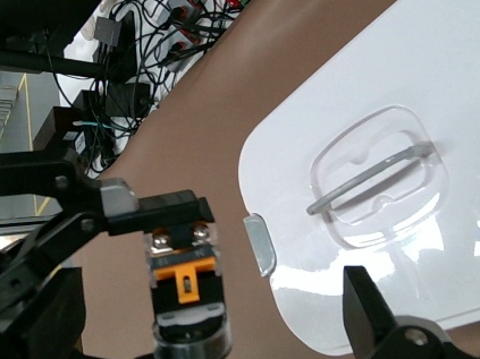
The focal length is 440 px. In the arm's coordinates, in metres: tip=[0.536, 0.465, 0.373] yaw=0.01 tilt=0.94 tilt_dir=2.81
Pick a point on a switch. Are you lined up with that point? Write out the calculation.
Switch: at (185, 296)
Where the gripper would land, going straight down: (476, 229)
Gap right in the image ≈ -0.032 m
Gap up in the image ≈ -0.015 m
Image right, in the arm's axes = (cos(yaw), sin(yaw)) = (cos(0.01), sin(0.01)) = (1.000, 0.010)
Image up, in the arm's axes = (-sin(yaw), cos(yaw)) = (-0.010, 1.000)
Move = gap right × image right + gap up × image up = -0.032 × (1.000, 0.010) + (-0.015) × (-0.010, 1.000) = (-0.032, -0.015) m
Target = tip + move = (0.536, 0.465) + (-0.032, -0.015) = (0.504, 0.450) m
Length of the move = √((-0.032)² + (-0.015)²) = 0.035 m
Lined up (within 0.02 m)? 0.035 ≥ 0.02, so no
